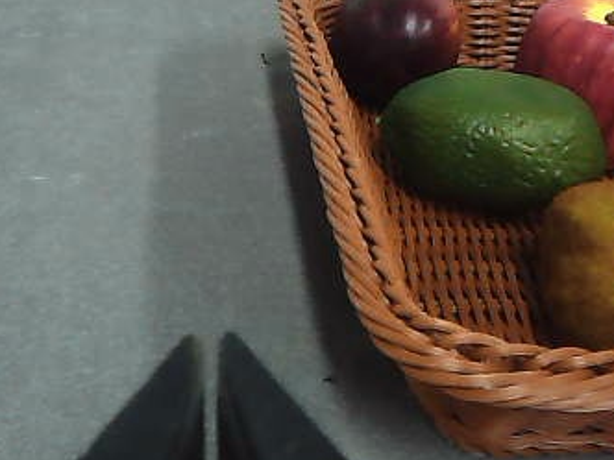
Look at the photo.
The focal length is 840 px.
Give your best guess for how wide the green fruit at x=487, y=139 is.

Close to 2.2 inches.

